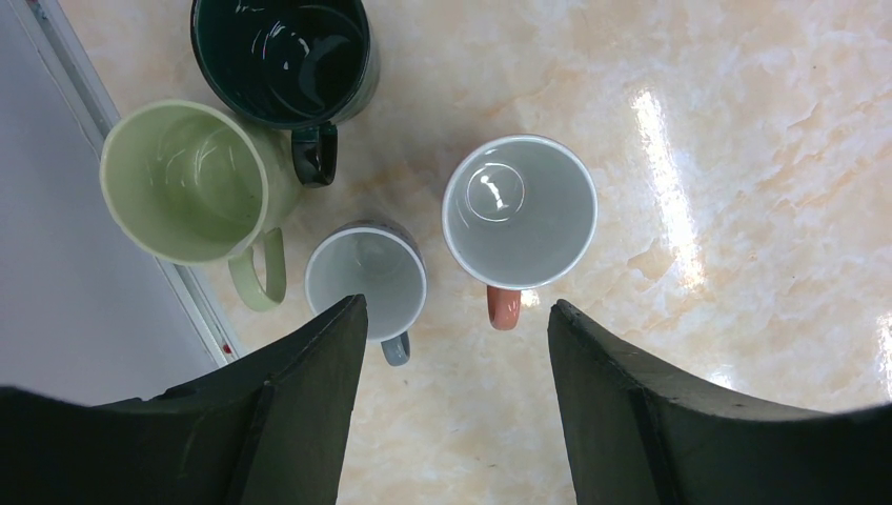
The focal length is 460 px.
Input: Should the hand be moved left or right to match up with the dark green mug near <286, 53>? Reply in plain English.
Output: Aligning the TCP with the dark green mug near <286, 53> requires a shift to the left.
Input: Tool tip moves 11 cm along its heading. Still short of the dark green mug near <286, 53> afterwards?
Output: yes
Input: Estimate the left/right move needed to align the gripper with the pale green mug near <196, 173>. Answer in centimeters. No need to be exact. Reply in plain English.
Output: The side-to-side move that centers the gripper on the pale green mug near <196, 173> is 18 cm to the left.
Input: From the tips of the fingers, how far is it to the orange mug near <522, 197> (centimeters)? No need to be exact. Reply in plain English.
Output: Measured at the fingertips, my distance to the orange mug near <522, 197> is 20 cm.
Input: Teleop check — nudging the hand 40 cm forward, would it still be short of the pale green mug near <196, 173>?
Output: no
